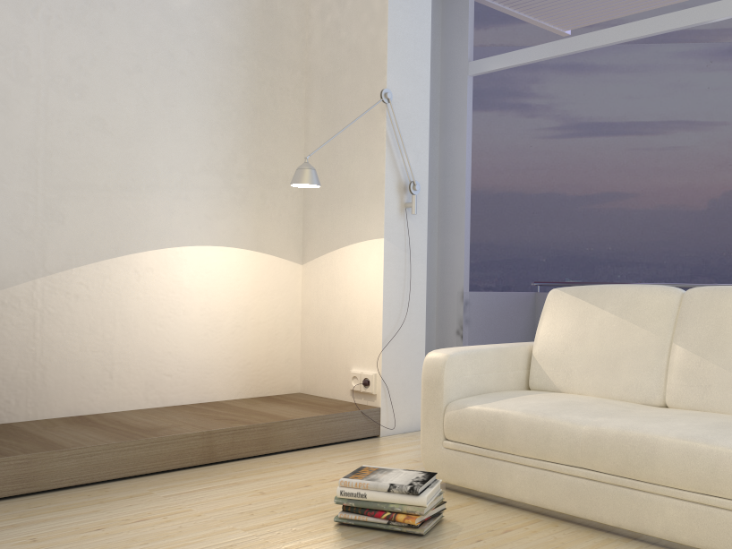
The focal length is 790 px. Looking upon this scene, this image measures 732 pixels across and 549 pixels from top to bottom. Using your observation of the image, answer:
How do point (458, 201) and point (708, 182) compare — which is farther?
point (708, 182)

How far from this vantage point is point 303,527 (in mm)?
2711

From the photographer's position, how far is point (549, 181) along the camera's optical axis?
413 inches

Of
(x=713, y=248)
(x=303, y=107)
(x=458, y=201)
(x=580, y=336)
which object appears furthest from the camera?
(x=713, y=248)

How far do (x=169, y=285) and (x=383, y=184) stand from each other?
50.1 inches

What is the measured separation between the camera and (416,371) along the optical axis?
452 centimetres

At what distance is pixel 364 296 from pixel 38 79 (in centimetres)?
198

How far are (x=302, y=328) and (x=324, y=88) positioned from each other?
1.44 meters

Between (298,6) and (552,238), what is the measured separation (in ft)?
21.1

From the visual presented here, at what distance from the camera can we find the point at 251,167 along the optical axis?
15.1 feet

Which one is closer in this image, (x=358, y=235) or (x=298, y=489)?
(x=298, y=489)

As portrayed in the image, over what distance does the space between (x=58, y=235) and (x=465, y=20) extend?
15.5ft

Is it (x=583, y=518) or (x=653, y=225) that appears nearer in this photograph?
(x=583, y=518)

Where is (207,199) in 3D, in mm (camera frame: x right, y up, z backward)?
(-879, 416, -4390)

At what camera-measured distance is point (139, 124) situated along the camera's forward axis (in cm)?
411

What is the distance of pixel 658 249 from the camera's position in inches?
406

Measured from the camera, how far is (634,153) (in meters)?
10.4

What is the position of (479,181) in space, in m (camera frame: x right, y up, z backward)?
(1.51, 1.24, -10.59)

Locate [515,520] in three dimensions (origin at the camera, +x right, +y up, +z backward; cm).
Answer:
(54, -88, -284)

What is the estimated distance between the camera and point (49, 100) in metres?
3.79

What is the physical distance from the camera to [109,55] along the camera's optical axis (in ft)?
13.1

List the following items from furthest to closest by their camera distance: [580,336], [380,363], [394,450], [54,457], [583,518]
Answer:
[380,363]
[394,450]
[580,336]
[54,457]
[583,518]

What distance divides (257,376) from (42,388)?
1.25 m
